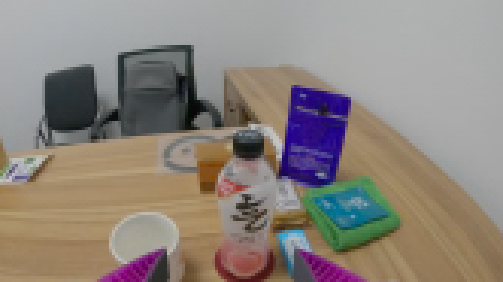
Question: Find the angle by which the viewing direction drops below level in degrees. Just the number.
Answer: 28

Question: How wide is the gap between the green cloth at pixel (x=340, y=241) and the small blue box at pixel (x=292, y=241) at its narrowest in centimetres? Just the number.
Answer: 3.5

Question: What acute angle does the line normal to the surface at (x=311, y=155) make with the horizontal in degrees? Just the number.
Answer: 13

